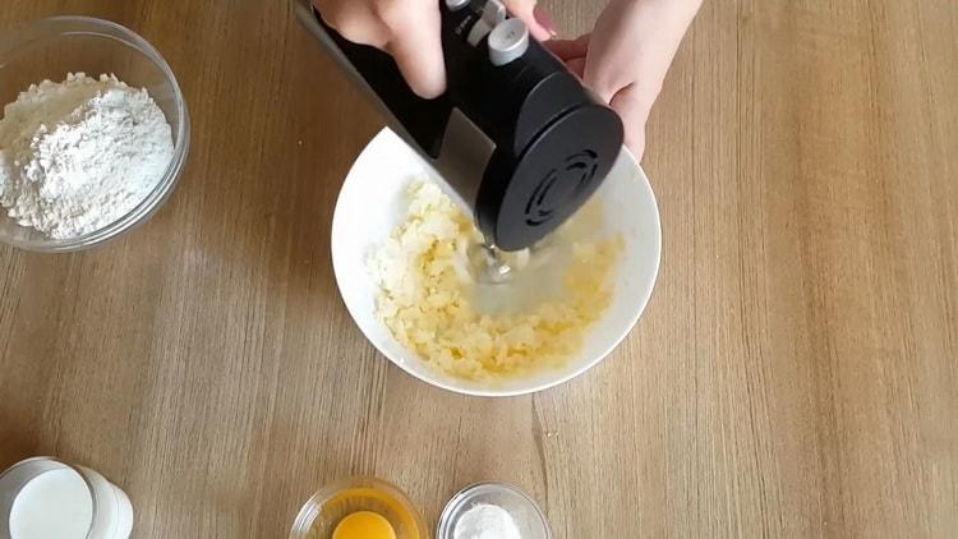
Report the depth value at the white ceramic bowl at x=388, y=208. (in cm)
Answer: 100.6 centimetres
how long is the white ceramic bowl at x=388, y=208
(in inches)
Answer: 8.7 inches
